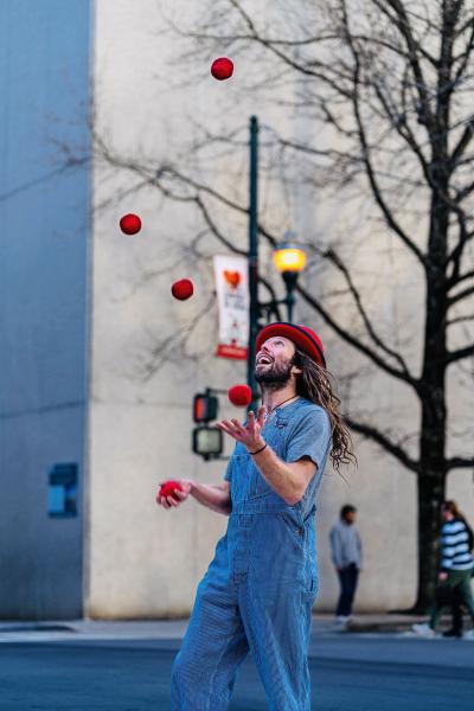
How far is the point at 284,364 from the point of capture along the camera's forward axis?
514 centimetres

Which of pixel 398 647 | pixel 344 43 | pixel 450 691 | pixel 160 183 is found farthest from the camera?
pixel 160 183

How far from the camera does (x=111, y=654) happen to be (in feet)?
43.4

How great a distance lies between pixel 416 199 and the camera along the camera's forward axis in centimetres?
2572

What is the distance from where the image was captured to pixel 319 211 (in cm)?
2486

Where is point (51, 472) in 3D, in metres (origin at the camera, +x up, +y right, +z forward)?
(-1.83, -2.90, 22.55)

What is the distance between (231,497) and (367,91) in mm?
15856

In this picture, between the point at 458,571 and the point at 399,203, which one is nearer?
the point at 458,571

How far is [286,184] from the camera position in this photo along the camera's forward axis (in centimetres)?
2452

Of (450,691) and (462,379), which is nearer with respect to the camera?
(450,691)

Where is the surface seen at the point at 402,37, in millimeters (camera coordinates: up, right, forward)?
(4672, 2427, 21156)

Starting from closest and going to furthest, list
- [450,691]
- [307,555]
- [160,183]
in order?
1. [307,555]
2. [450,691]
3. [160,183]

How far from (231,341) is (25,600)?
5926 millimetres

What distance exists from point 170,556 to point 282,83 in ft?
26.0

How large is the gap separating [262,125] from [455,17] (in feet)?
16.3

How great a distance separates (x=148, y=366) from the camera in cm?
2245

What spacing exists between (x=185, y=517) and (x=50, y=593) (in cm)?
243

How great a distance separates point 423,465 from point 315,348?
1647 centimetres

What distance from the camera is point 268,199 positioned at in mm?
24438

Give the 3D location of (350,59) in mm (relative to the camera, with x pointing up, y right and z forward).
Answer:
(5008, 1917, 24406)

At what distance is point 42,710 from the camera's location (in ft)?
27.1

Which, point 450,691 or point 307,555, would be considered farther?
point 450,691

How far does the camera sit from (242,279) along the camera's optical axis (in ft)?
67.8
